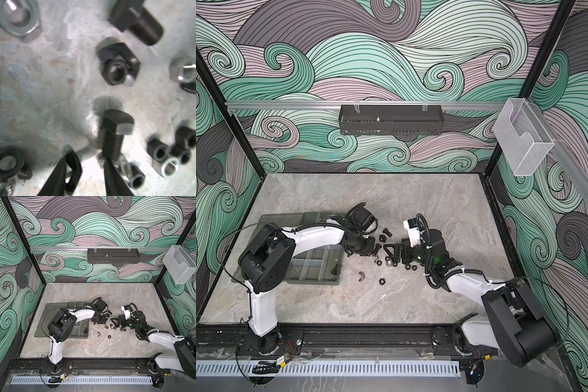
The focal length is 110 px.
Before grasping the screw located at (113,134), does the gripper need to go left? no
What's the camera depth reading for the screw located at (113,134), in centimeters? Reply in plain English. Roughly 9.0 cm.
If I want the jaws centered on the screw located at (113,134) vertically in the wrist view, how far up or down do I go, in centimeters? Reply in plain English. About 2.3 cm up.
